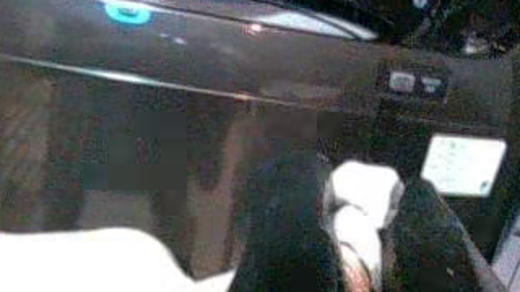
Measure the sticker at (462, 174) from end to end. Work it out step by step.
Actual span: about 4.5 cm
Edges: (460, 195), (466, 136)
Apparent span = sqrt((466 - 460)^2 + (195 - 136)^2) = 59 px
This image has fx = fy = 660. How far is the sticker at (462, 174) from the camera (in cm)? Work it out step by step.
Depth = focal length * actual span / apparent span = 660 * 4.5 / 59 = 50.3 cm
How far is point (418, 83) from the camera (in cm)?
45.3
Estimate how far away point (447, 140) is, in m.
0.47
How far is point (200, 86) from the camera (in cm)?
42.3
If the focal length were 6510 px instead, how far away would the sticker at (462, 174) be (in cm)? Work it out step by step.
Depth = focal length * actual span / apparent span = 6510 * 4.5 / 59 = 496.5 cm
